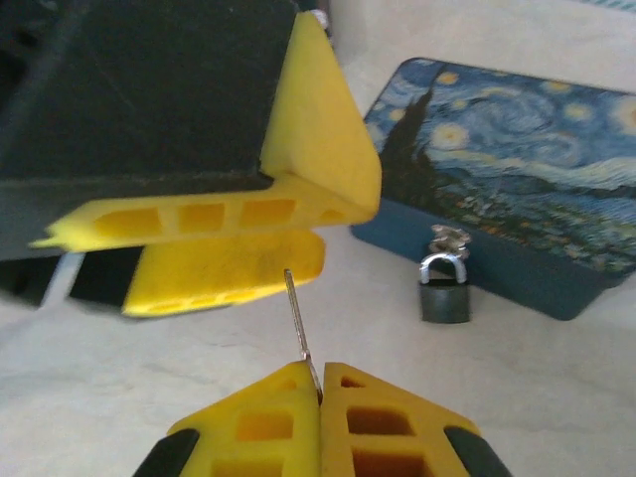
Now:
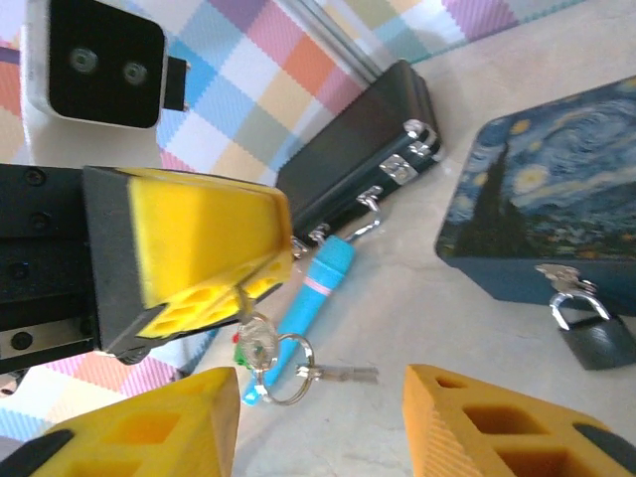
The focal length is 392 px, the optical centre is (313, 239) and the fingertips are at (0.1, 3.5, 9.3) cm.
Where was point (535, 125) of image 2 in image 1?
[462, 84]
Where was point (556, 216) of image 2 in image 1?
[467, 183]
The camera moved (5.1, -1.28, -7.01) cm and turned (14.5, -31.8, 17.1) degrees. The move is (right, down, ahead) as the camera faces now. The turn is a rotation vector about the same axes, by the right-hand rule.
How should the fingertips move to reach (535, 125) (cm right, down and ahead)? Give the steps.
Match in image 1: (462, 84)
Lens distortion: small
Without the rotation = (462, 84) rotated by (-14.5, 31.8, -17.1) degrees = (711, 63)
Shift in x = 711 − 535 = 176 px
Pixels from centre = 711 − 313 = 398 px
Depth = (focal length × move right − pixels from centre × move ahead) / shift = (392 × 5.1 − 398 × (-7.01)) / 176 = (1999.2 − (-2789.98)) / 176 = 4789.18 / 176 = 27.2 cm
Right of the camera ≈ 15.6 cm
Down from the camera ≈ -8.0 cm
Offset = (right, down, depth) − fingertips = (15.6, -8.0, 27.2) − (0.1, 3.5, 9.3) = (15.5, -11.5, 17.9) cm
If I closed now, would that point be between the fingertips? no
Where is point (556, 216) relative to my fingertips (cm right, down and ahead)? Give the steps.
Match in image 1: (467, 183)
Lens distortion: small
Without the rotation = (467, 183) rotated by (-14.5, 31.8, -17.1) degrees = (797, 174)
Shift in x = 797 − 556 = 241 px
Pixels from centre = 797 − 313 = 484 px
Depth = (focal length × move right − pixels from centre × move ahead) / shift = (392 × 5.1 − 484 × (-7.01)) / 241 = (1999.2 − (-3392.84)) / 241 = 5392.04 / 241 = 22.4 cm
Right of the camera = (x − centre x) × depth / focal length = (556 − 313) × 22.4 / 392 = 13.9 cm
Down from the camera = (y − centre y) × depth / focal length = (216 − 239) × 22.4 / 392 = -1.3 cm
Offset = (right, down, depth) − fingertips = (13.9, -1.3, 22.4) − (0.1, 3.5, 9.3) = (13.8, -4.8, 13.1) cm
If I closed now, would that point be between the fingertips? no
